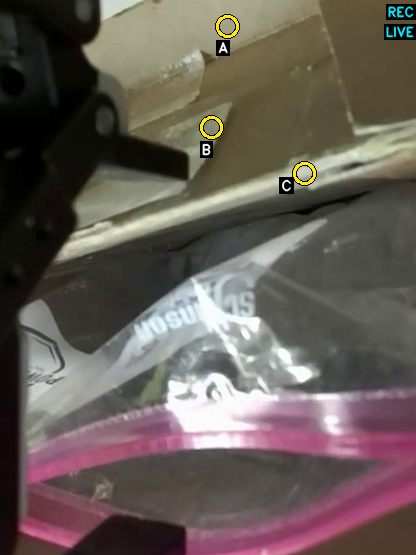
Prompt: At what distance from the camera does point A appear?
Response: 8.9 in.

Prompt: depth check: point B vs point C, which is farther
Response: Point B.

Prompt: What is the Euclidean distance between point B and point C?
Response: 2.0 in.

